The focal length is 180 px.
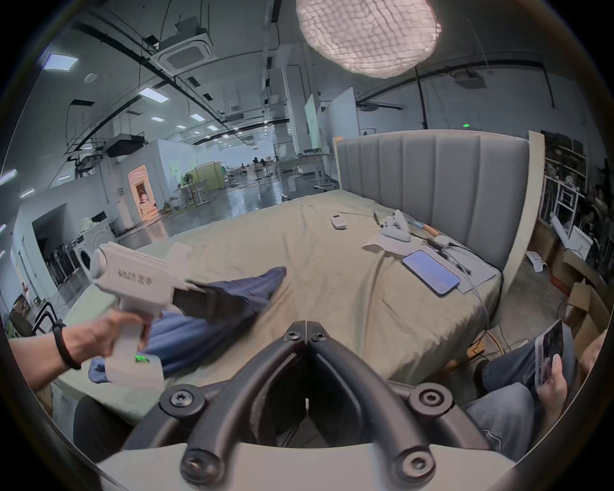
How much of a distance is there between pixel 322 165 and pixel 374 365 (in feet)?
13.533

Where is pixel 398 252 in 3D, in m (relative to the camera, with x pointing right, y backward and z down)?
(0.265, -0.486, 0.021)

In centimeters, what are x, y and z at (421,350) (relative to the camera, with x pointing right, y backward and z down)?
(19.8, -24.0, 18.1)

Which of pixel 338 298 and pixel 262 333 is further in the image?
pixel 338 298

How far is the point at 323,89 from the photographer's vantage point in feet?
17.863

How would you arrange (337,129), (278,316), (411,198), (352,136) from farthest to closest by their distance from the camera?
(337,129)
(352,136)
(411,198)
(278,316)

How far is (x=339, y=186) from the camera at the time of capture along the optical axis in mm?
1274

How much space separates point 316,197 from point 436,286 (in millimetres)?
948

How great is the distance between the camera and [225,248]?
2.328 feet

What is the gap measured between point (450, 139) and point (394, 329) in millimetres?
556

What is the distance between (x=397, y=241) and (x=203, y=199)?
6.006 metres

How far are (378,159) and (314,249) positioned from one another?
0.544 m

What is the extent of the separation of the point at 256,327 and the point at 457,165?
2.284 ft

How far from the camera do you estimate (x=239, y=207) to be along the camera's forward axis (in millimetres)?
3693

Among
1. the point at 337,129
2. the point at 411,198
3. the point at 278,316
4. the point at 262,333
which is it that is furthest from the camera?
the point at 337,129

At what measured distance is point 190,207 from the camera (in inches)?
201.32

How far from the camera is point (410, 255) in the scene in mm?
461

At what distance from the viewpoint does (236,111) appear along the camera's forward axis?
19.341 feet

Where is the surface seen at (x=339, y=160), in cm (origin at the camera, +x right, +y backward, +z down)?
(22.0, -113.8, -57.7)

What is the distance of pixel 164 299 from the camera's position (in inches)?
7.03

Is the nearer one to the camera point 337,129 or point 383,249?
point 383,249

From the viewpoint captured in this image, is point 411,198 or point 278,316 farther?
point 411,198

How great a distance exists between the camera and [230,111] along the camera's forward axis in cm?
582.5
